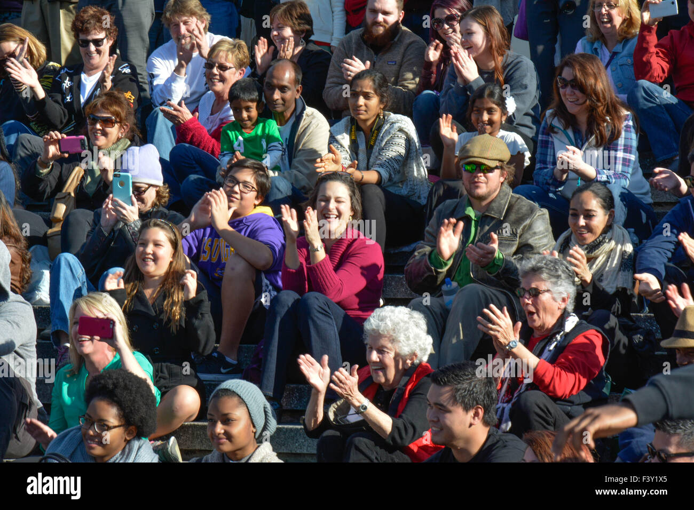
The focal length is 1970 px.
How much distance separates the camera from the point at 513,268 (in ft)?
32.0

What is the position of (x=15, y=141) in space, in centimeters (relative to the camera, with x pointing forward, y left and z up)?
(1462, 246, 84)

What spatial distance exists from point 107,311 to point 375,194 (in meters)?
2.61

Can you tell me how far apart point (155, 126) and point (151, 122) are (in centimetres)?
14

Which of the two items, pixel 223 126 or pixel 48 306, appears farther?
pixel 223 126

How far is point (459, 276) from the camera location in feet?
33.9

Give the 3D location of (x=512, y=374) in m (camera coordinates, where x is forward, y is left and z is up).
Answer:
(8.80, -0.74, -0.53)

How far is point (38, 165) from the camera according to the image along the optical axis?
13477mm

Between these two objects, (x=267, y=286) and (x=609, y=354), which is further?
(x=267, y=286)

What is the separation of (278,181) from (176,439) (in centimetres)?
307

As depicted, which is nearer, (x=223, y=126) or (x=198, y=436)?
(x=198, y=436)

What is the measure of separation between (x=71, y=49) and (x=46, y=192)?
3.84 meters

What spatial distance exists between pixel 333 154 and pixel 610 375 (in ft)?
10.8

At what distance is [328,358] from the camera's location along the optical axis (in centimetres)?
904

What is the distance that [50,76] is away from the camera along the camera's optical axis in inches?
597

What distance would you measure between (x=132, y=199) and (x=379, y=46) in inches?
130

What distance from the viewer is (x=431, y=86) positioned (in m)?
14.0

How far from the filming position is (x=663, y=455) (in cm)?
702

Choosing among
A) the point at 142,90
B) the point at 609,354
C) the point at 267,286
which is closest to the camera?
the point at 609,354

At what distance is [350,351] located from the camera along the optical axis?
978cm

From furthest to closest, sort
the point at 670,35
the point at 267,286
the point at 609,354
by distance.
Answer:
1. the point at 670,35
2. the point at 267,286
3. the point at 609,354

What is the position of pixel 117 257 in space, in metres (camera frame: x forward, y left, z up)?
(11.37, 1.33, -0.01)
